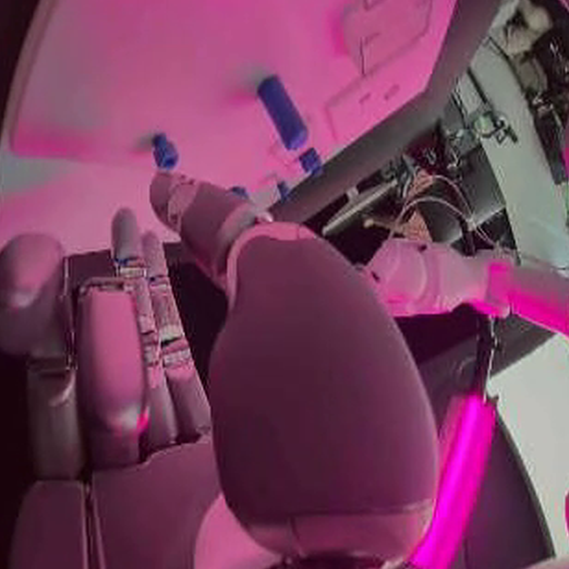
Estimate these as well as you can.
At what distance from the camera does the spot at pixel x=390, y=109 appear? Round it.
0.32 m.
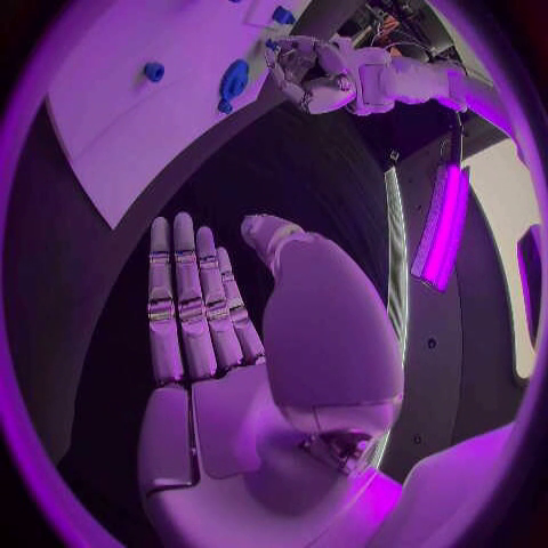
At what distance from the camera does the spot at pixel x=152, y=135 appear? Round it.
0.12 m.
